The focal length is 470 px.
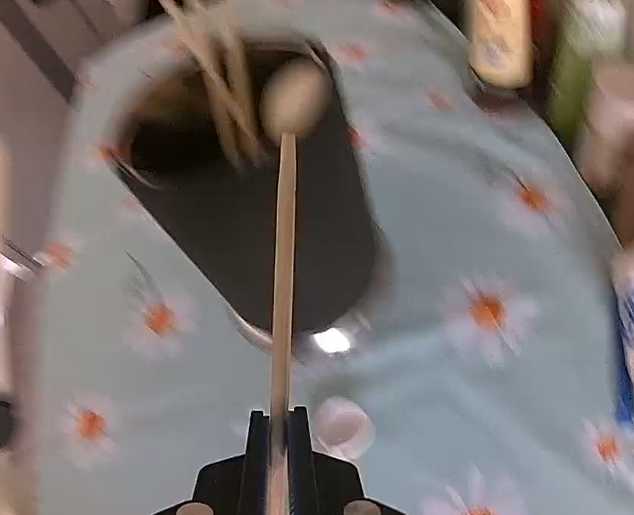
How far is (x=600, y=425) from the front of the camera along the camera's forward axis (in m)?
0.227

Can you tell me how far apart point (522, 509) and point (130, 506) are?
0.254m

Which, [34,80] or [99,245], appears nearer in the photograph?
[99,245]

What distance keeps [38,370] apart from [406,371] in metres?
0.308

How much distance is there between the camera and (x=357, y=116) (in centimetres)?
40.2

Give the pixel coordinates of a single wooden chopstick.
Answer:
[283,278]

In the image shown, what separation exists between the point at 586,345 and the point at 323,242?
0.180 m

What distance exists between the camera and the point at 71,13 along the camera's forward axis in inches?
37.45

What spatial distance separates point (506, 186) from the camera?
0.328 meters

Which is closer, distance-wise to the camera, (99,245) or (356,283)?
(356,283)

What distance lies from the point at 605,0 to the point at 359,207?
0.768 feet

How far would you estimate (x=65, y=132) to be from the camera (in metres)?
1.252

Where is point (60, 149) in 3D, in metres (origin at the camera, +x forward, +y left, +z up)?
(1.298, 0.808, 0.370)

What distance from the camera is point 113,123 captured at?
19.85 inches

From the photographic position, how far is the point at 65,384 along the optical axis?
32.9cm

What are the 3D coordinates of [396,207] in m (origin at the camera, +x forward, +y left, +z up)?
(0.341, -0.059, 0.038)

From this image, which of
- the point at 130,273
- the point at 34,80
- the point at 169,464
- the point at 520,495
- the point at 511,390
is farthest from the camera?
the point at 34,80

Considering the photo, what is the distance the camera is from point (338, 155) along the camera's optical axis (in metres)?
0.198
